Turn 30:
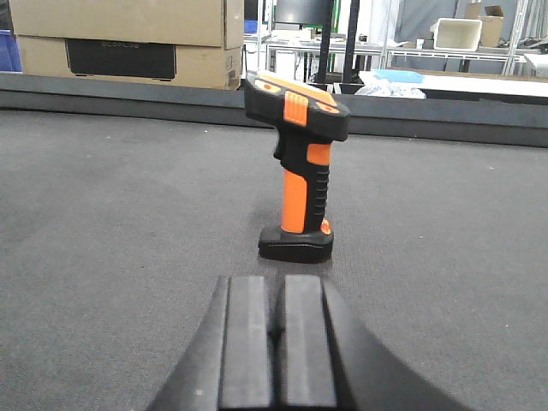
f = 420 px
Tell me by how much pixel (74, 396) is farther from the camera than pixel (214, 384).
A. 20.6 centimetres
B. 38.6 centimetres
A
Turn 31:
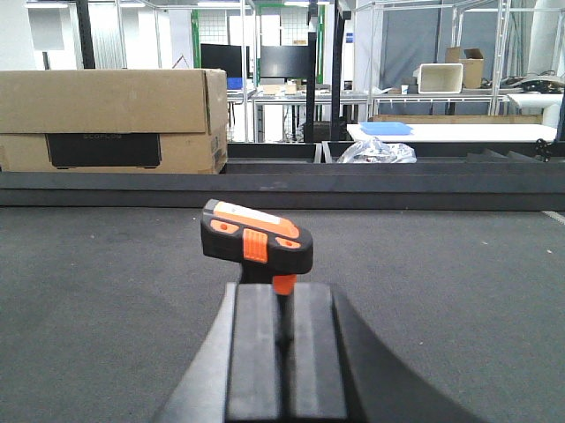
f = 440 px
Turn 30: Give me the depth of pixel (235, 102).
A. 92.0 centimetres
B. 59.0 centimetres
A
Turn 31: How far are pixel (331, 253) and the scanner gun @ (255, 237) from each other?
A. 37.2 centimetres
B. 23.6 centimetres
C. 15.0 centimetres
A
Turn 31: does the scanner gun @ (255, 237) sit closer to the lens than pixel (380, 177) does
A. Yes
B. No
A
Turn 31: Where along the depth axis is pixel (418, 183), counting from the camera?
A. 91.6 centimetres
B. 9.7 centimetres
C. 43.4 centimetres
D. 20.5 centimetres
A
